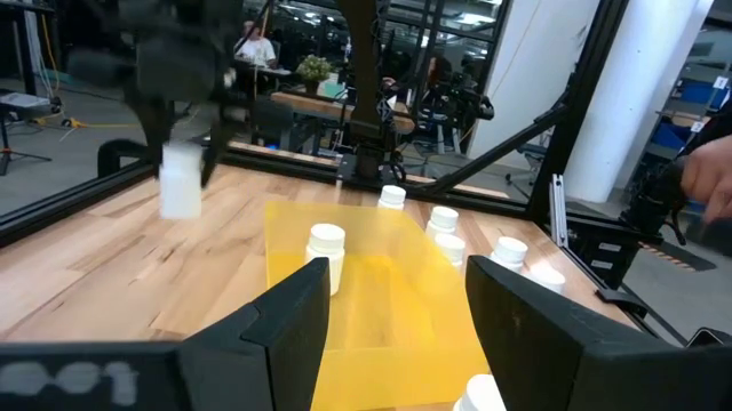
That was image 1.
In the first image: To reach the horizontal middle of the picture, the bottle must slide right.
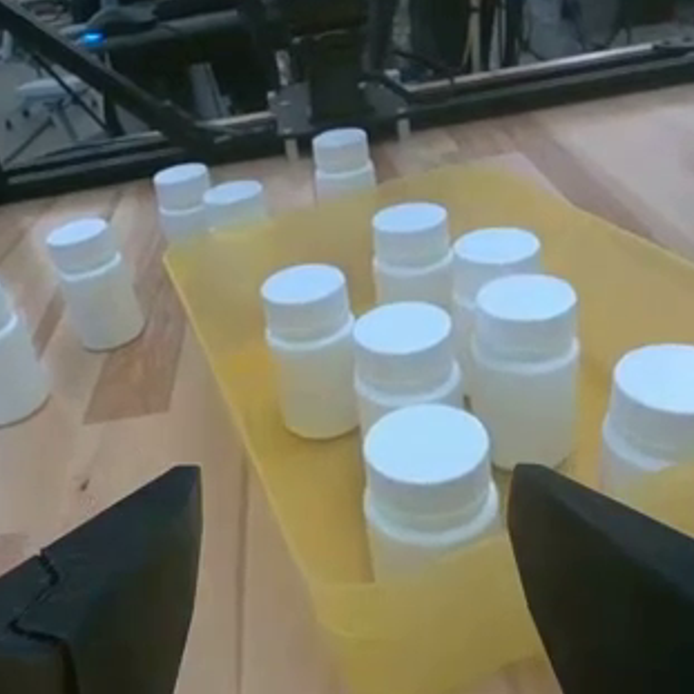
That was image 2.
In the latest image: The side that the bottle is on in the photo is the right.
